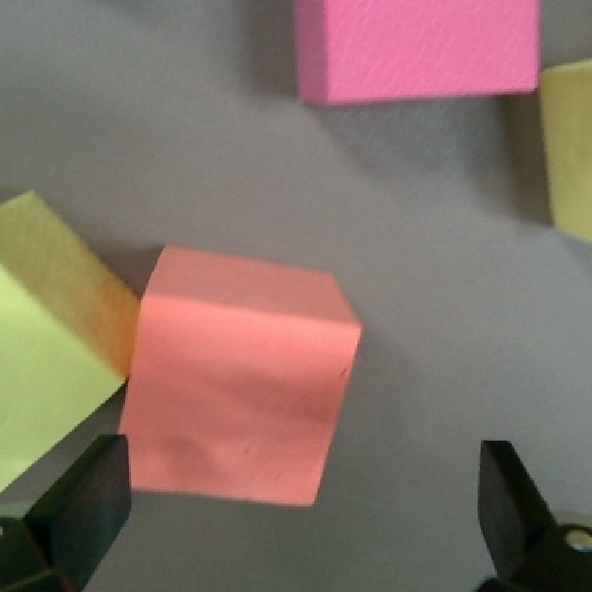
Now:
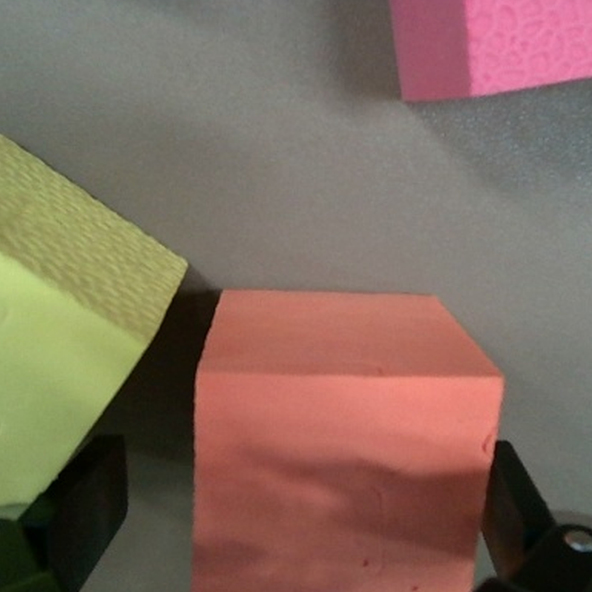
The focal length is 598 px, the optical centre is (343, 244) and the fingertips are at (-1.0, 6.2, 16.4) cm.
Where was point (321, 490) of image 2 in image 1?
[222, 393]
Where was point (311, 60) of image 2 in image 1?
[230, 61]
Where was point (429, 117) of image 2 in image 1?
[319, 116]
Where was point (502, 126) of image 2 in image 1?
[375, 129]
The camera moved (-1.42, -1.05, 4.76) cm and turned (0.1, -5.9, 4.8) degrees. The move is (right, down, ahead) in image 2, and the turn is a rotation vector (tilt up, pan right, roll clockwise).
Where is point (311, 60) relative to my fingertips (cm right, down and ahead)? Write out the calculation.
Match in image 1: (230, 61)
Lens distortion: small
With the camera's turn undone = (230, 61) rotated by (-0.1, 5.9, -4.8) degrees = (278, 72)
Shift in x = 278 - 311 = -33 px
Pixels from centre = 278 - 343 = -65 px
Depth = (focal length · move right - pixels from centre · move ahead) / shift = (598 · (-1.42) - (-65) · 4.76) / (-33) = (-849.16 - (-309.4)) / (-33) = -539.76 / (-33) = 16.4 cm
Right of the camera = (x - centre x) · depth / focal length = (311 - 343) · 16.4 / 598 = -0.9 cm
Down from the camera = (y - centre y) · depth / focal length = (60 - 244) · 16.4 / 598 = -5.0 cm
Offset = (right, down, depth) - fingertips = (-0.9, -5.0, 16.4) - (-1.0, 6.2, 16.4) = (0.1, -11.2, 0.0) cm
Between the fingers? no
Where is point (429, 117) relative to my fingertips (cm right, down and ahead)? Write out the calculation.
Match in image 1: (319, 116)
Lens distortion: small
With the camera's turn undone = (319, 116) rotated by (-0.1, 5.9, -4.8) degrees = (370, 117)
Shift in x = 370 - 429 = -59 px
Pixels from centre = 370 - 343 = 27 px
Depth = (focal length · move right - pixels from centre · move ahead) / shift = (598 · (-1.42) - 27 · 4.76) / (-59) = (-849.16 - 128.52) / (-59) = -977.68 / (-59) = 16.6 cm
Right of the camera = (x - centre x) · depth / focal length = (429 - 343) · 16.6 / 598 = 2.4 cm
Down from the camera = (y - centre y) · depth / focal length = (117 - 244) · 16.6 / 598 = -3.5 cm
Offset = (right, down, depth) - fingertips = (2.4, -3.5, 16.6) - (-1.0, 6.2, 16.4) = (3.4, -9.7, 0.2) cm
Between the fingers? no
